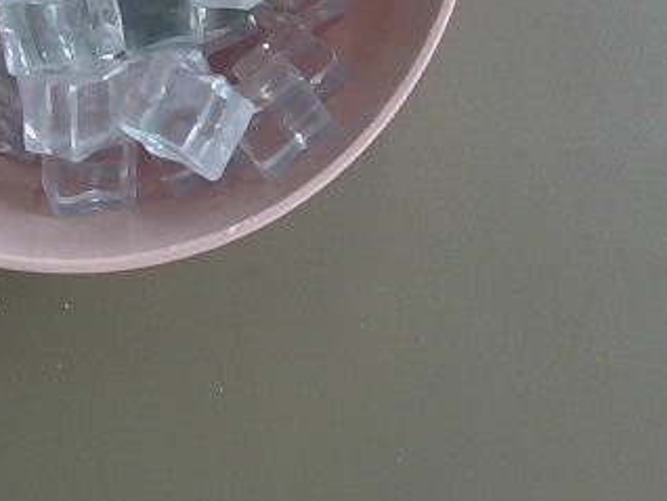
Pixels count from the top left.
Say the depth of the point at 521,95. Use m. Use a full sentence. Relative to the camera, the point at 521,95 sits at a depth of 0.355 metres.
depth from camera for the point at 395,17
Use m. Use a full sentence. The estimated depth of the point at 395,17 from the camera is 0.265 metres.
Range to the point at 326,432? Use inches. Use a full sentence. The point at 326,432 has a depth from the camera of 13.9 inches.
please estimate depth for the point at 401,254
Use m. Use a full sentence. In camera coordinates, the point at 401,254 has a depth of 0.352 metres.
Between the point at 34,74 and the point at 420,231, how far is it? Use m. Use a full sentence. In the real scene, the point at 420,231 and the point at 34,74 are separated by 0.160 metres, point to point.
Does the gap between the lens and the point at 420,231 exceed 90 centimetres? No
